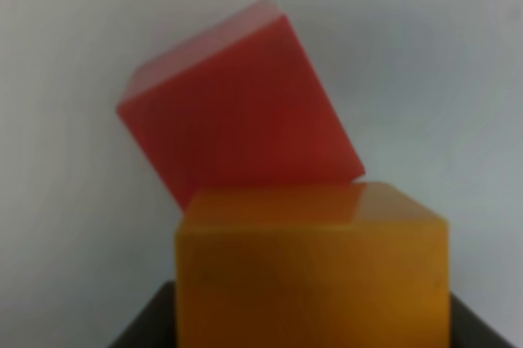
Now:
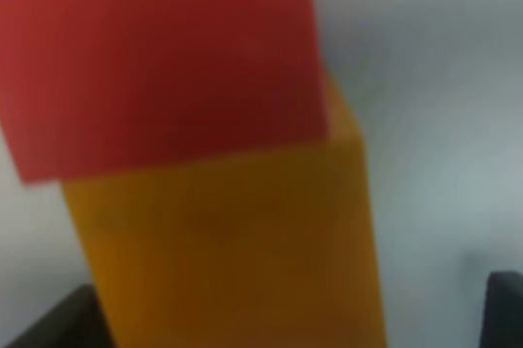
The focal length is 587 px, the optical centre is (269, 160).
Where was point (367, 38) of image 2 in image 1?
[342, 86]
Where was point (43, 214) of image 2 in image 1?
[106, 190]
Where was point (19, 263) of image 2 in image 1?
[83, 225]
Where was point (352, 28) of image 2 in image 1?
[333, 79]
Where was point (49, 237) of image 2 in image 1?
[108, 207]
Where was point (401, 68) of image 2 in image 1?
[363, 108]
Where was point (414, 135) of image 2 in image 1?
[369, 154]
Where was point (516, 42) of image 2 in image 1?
[439, 97]
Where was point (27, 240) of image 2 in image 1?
[92, 209]
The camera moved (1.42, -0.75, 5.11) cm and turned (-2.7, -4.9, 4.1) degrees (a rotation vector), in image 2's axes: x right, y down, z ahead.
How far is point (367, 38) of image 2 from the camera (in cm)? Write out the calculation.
Same point in image 1: (342, 86)
Lens distortion: small
Corrected for the turn = (342, 86) rotated by (2.7, 4.9, -4.1) degrees = (388, 49)
Disparity in x = 388 - 367 = 21 px
Pixels from centre = 388 - 269 = 119 px
Depth = (focal length * move right - pixels from centre * move ahead) / disparity = (587 * 1.42 - 119 * 5.11) / 21 = (833.54 - 608.09) / 21 = 225.45 / 21 = 10.7 cm
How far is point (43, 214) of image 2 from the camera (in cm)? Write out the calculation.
Same point in image 1: (106, 190)
Lens distortion: small
Corrected for the turn = (106, 190) rotated by (2.7, 4.9, -4.1) degrees = (161, 172)
Disparity in x = 161 - 43 = 118 px
Pixels from centre = 161 - 269 = -108 px
Depth = (focal length * move right - pixels from centre * move ahead) / disparity = (587 * 1.42 - (-108) * 5.11) / 118 = (833.54 - (-551.88)) / 118 = 1385.42 / 118 = 11.7 cm
